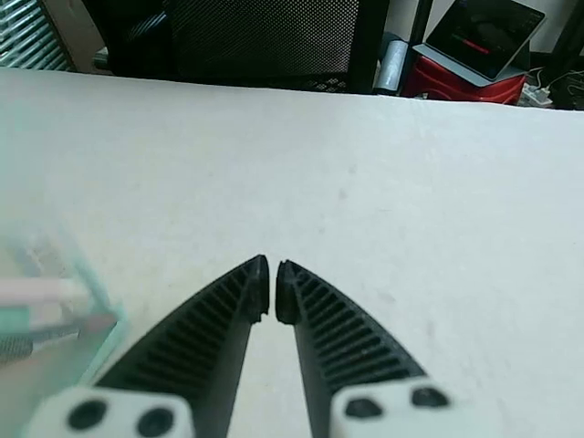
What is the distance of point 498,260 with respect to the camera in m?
0.29

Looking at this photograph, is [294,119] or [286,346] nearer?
[286,346]

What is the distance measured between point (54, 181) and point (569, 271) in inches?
15.50

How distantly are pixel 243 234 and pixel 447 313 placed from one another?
147 mm

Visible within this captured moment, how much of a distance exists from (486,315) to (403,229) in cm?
8.1

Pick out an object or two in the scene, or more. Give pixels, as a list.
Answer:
- stationery [41,291]
- pouch [87,301]

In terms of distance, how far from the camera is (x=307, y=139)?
38.5 centimetres

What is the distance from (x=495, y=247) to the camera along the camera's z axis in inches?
11.68

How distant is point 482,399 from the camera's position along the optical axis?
22.4 cm

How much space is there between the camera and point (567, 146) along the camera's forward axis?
0.38m

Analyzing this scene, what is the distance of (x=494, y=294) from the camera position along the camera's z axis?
0.887ft

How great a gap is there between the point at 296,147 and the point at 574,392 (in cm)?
26.4

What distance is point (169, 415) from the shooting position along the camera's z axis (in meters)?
0.07

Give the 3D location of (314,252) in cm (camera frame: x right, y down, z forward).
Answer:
(2.0, 2.8, 29.3)

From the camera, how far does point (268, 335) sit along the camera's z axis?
0.25 metres

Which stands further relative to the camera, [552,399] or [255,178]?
[255,178]

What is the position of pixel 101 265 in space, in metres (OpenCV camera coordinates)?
(-0.127, 0.037, 0.286)
